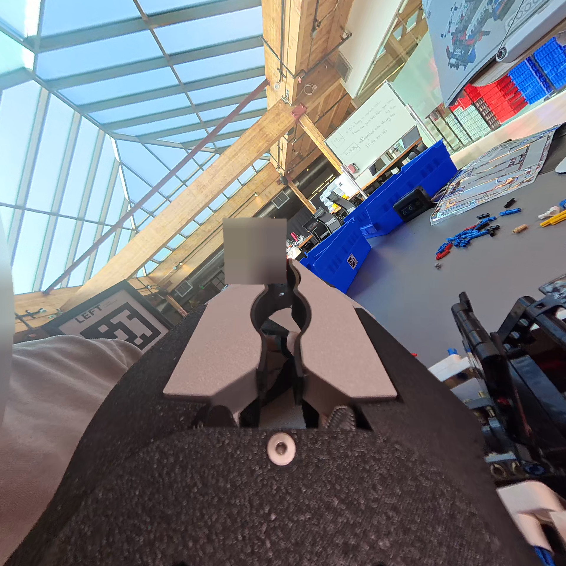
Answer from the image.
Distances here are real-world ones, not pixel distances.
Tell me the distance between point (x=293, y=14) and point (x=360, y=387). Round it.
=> They're about 519 centimeters apart.
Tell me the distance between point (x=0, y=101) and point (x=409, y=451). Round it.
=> They're about 602 centimeters apart.
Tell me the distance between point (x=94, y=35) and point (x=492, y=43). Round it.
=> They're about 561 centimeters apart.
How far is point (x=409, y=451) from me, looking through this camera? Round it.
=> Estimated at 5 centimeters.
